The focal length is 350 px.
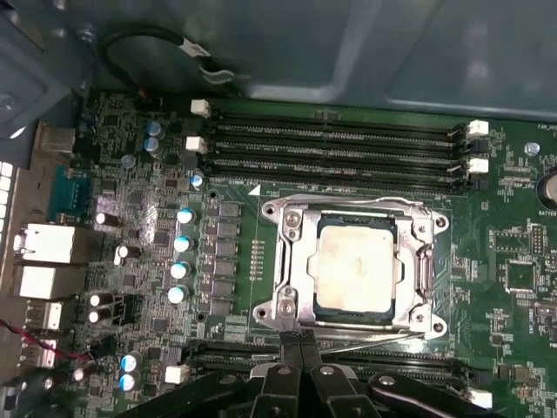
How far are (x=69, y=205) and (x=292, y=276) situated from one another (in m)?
0.124

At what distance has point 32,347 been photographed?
16.6cm

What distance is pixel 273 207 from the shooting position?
19.1cm

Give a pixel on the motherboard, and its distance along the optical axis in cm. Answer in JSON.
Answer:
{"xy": [513, 286], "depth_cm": 18.6}

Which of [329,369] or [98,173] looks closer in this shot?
[329,369]

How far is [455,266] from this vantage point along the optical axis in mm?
187

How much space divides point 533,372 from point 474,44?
16.8 cm

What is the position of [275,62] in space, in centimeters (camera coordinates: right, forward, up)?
(-0.1, 16.8, 7.3)

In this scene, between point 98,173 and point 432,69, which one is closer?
point 432,69

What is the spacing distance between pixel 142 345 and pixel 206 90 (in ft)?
0.469

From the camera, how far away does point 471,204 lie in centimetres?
19.1

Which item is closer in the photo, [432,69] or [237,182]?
[432,69]

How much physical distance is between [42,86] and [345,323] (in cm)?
17.3

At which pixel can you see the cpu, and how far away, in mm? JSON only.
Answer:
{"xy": [355, 260], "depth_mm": 179}

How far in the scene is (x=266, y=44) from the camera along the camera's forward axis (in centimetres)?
15.4

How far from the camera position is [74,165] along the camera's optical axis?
0.191 metres

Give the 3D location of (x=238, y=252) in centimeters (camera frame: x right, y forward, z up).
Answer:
(-2.0, 18.8, -2.2)

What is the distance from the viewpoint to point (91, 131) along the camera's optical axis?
0.636 feet

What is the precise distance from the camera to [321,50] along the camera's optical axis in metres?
0.154
